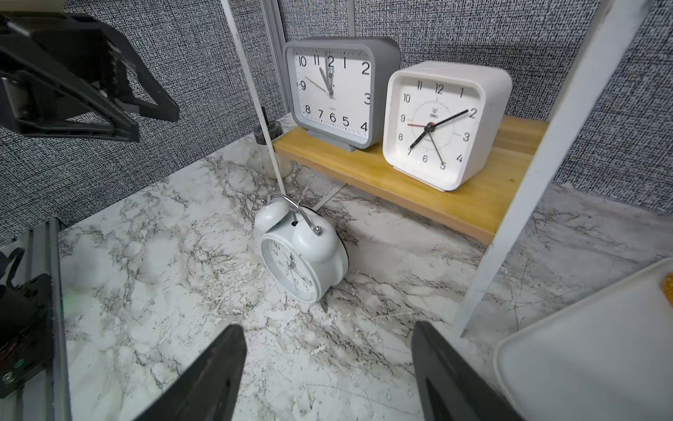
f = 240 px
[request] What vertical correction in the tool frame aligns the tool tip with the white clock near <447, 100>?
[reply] Should be 7.3 centimeters up.
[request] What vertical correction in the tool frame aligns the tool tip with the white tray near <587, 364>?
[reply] Should be 15.5 centimeters down.
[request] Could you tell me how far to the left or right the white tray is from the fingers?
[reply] It's 26.2 centimeters right.
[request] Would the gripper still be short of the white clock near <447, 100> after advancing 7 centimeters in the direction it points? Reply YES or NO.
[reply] YES
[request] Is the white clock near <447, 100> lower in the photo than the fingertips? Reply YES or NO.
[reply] NO.
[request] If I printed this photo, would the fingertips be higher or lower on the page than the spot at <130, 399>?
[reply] In the photo, the fingertips appear higher than the spot at <130, 399>.
